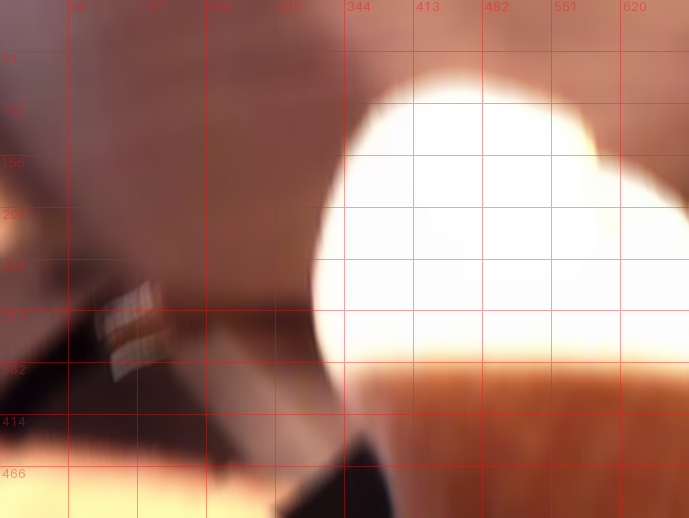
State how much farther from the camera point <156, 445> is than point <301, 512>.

Depth difference is 32.9 cm.

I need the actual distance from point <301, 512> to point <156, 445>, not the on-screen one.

33.8 cm

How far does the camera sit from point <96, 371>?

44.6 cm.

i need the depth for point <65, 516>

Looks like 42.4 cm.

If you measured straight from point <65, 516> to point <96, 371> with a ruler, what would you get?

I get 5.4 cm.

